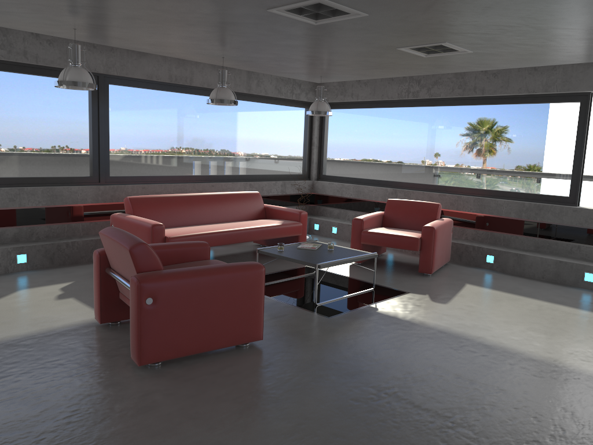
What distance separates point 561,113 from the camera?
699 cm

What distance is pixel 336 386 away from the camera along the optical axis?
3481mm

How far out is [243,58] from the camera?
20.5 feet

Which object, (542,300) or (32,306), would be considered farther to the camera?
(542,300)

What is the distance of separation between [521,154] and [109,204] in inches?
232

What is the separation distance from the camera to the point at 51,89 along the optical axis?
653 centimetres

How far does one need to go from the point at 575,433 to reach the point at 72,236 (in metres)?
6.06

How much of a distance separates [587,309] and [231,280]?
4.02 metres

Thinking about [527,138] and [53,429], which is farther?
[527,138]

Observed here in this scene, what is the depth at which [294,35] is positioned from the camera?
4.88 meters

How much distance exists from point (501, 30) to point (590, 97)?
10.5 feet

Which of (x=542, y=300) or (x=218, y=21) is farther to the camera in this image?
(x=542, y=300)

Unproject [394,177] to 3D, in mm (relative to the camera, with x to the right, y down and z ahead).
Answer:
(1708, -791, 8937)

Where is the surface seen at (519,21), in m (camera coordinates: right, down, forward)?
(1.74, -1.57, 4.01)

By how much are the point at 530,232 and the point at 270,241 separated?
3.78 metres

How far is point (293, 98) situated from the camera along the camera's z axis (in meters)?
9.37

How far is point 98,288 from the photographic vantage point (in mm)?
4318

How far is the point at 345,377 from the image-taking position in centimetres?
363

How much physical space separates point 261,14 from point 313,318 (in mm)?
2714

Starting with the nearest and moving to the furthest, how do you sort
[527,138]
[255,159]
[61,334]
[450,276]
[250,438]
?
[250,438] < [61,334] < [450,276] < [527,138] < [255,159]

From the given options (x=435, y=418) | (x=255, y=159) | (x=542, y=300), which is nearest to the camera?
(x=435, y=418)

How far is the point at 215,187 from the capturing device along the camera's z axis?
330 inches

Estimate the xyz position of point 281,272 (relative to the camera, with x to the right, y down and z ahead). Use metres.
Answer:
(-0.20, 0.64, 6.59)
